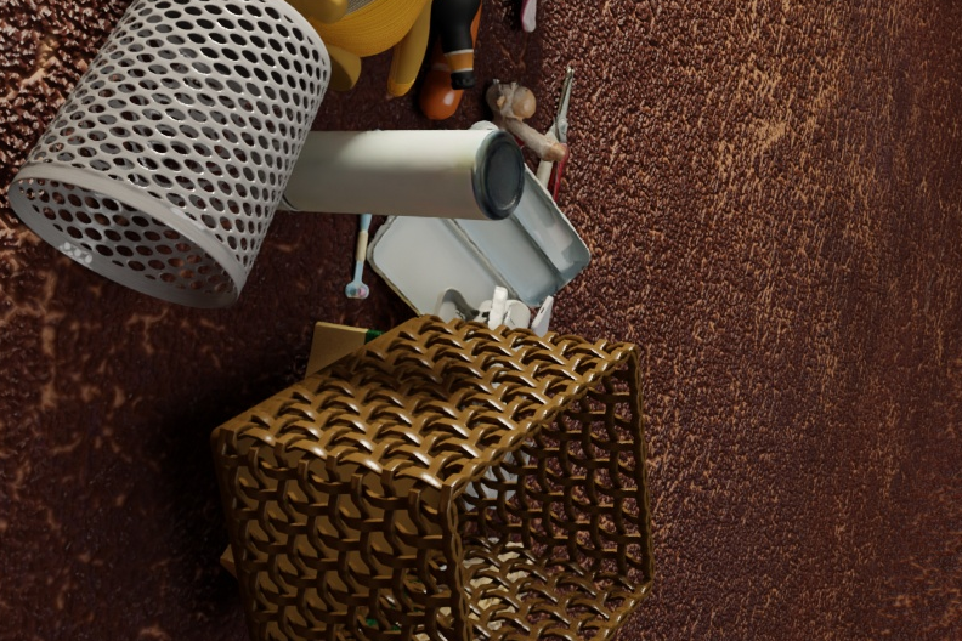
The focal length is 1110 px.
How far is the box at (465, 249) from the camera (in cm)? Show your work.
Opposite edges: (368, 253), (590, 253)
Actual size across the line of sight ≈ 21.9 cm
Apparent size = 590 − 368 = 222 px
Distance from the camera = focal length × actual size / apparent size = 1110 × 21.9 / 222 = 109.5 cm
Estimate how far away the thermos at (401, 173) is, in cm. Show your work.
Opposite edges: (291, 173), (524, 173)
Actual size across the line of sight ≈ 17.9 cm
Apparent size = 524 − 291 = 233 px
Distance from the camera = focal length × actual size / apparent size = 1110 × 17.9 / 233 = 85.3 cm
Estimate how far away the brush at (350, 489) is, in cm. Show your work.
Opposite edges: (408, 322), (406, 631)
Actual size across the line of sight ≈ 27.7 cm
Apparent size = √((408 − 406)² + (631 − 322)²) = 309 px
Distance from the camera = focal length × actual size / apparent size = 1110 × 27.7 / 309 = 99.5 cm
